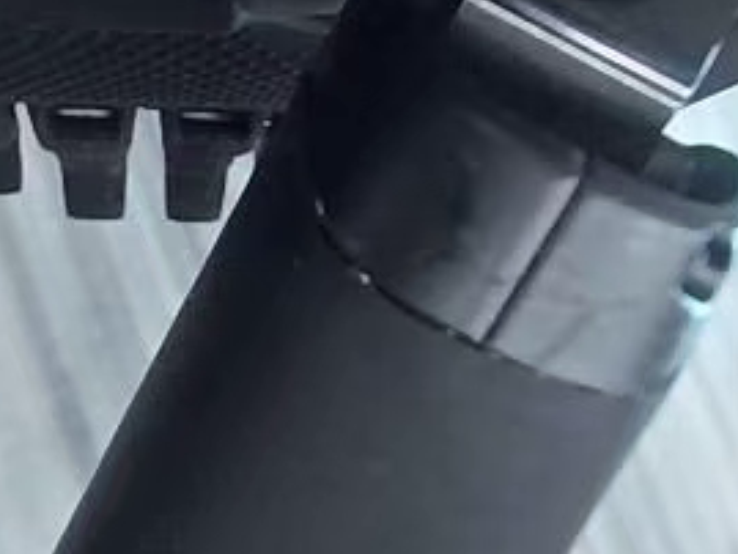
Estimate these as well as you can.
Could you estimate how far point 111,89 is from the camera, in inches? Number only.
3

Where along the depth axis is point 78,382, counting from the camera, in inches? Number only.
30

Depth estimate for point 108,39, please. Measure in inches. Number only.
3

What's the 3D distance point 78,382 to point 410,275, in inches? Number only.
30

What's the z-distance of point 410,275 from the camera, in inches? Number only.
2

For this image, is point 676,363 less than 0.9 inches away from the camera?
No

